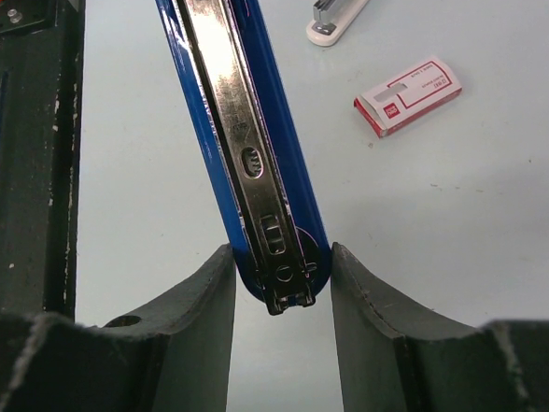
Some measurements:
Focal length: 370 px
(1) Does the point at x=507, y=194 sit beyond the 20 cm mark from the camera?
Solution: yes
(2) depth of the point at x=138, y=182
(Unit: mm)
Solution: 309 mm
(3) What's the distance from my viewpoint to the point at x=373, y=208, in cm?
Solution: 26.4 cm
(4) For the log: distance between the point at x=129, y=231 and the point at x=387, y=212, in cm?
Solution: 20.0 cm
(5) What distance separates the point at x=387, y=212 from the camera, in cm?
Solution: 26.1 cm
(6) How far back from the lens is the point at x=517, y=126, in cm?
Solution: 26.9 cm
